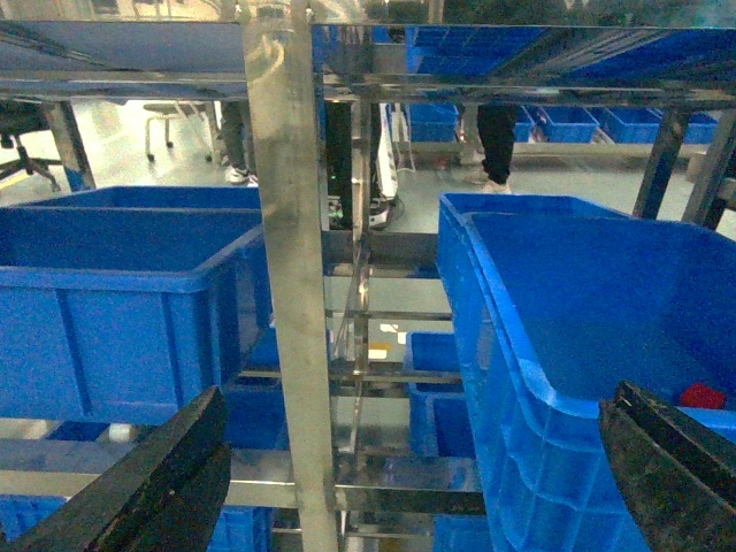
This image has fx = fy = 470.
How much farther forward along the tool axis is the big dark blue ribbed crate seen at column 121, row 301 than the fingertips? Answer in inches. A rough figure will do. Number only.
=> 12
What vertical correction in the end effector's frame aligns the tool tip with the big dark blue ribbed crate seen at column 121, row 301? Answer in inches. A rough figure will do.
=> 7 down
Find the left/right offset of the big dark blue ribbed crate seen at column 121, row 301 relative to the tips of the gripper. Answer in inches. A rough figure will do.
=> 10 to the left
